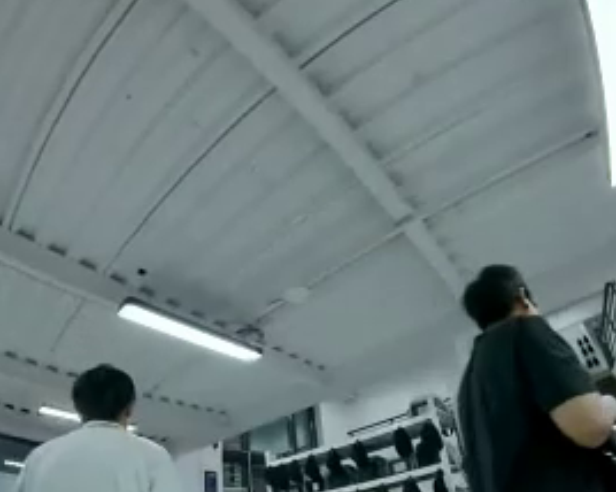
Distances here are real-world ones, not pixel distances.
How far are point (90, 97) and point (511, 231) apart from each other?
9.320 feet

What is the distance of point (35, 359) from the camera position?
3207 millimetres

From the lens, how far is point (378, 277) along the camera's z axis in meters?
2.832

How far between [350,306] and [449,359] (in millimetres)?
1169

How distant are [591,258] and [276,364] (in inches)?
130.47

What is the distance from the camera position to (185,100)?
1.739 meters

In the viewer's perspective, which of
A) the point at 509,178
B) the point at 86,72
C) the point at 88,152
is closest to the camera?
the point at 86,72

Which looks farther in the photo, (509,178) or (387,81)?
(509,178)

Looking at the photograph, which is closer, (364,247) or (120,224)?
(120,224)

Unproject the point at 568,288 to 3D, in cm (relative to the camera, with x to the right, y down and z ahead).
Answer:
(239.6, 27.2, 268.7)

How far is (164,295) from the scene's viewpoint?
276.3 cm

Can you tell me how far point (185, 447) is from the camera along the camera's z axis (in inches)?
182.63

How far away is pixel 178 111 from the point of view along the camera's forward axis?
1.776m

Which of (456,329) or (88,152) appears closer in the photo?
(88,152)

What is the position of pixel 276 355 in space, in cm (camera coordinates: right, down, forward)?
(-34.3, 112.0, 350.8)

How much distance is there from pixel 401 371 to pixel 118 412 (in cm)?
320.0

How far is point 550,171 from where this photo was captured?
208.6 centimetres

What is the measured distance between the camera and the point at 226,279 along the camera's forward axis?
8.874 ft

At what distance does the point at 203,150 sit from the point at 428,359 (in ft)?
9.301

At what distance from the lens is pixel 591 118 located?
178.1cm

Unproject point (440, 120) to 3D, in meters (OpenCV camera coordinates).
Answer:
(0.705, -0.723, 1.879)

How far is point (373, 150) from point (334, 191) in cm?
35.6

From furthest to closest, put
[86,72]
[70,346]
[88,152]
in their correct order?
1. [70,346]
2. [88,152]
3. [86,72]
